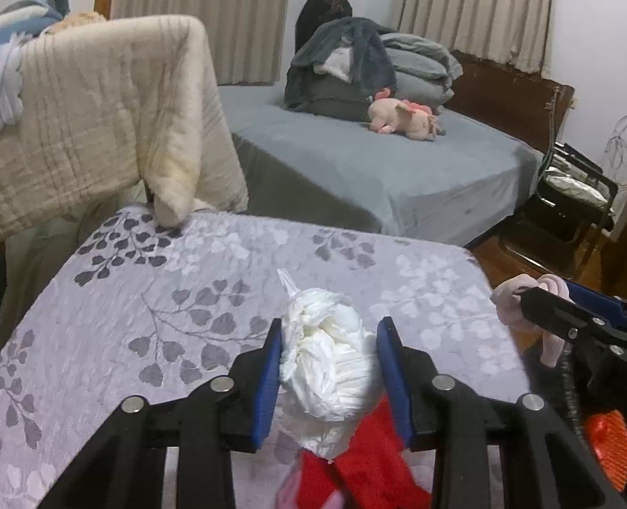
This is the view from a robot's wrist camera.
Query: Guess how far the point at <131, 76> is from the lens. No need to be exact.
Result: 32 centimetres
Query: Please report the distance between the lens and the point at <551, 45>. No need to be exact.
Result: 133 centimetres
Query: How far does the point at <461, 44> lie from the point of view of this shot? No need to be exact.
Result: 187 centimetres
Query: camera distance: the point at <92, 165> less than the point at <285, 59>?
Result: yep
Query: Please determine how far apart the point at <461, 44> and the point at <551, 45> are. No need to be exact.
Result: 79 centimetres
